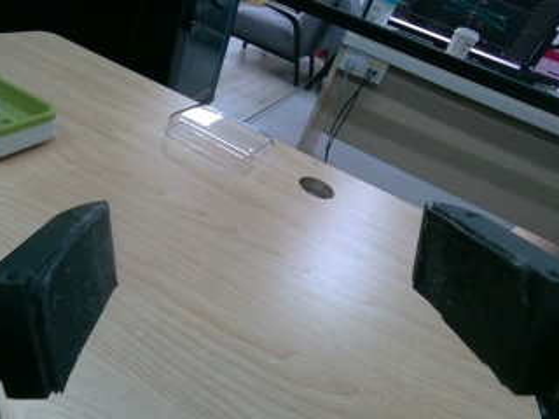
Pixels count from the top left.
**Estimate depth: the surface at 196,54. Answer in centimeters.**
165.5

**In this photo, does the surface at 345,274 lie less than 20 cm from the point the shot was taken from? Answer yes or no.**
no

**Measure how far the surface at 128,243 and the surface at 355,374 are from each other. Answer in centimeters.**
20.2

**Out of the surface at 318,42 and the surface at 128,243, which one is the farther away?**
surface at 318,42

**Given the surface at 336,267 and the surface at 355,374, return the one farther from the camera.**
surface at 336,267

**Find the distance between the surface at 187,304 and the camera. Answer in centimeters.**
27.5

